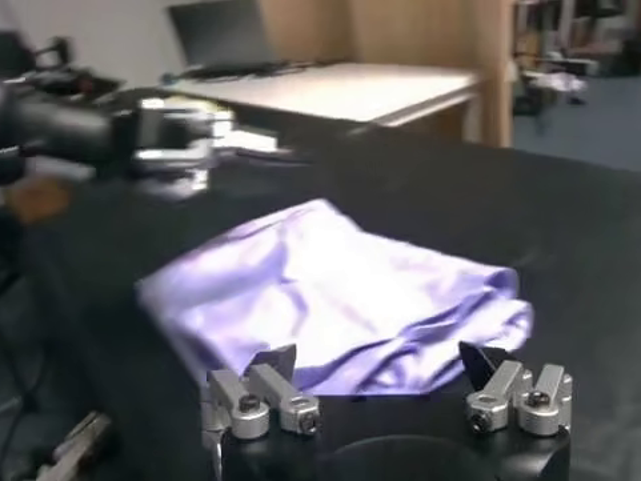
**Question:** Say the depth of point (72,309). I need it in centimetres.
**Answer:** 43.9cm

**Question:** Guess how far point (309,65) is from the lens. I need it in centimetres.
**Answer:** 173.5cm

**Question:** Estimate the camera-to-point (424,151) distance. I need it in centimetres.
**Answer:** 68.3cm

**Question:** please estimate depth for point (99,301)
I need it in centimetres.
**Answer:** 44.2cm

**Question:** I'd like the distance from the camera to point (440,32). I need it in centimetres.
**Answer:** 155.0cm

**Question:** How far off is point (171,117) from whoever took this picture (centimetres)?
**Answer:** 27.3cm

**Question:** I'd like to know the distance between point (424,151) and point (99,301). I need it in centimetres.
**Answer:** 49.1cm

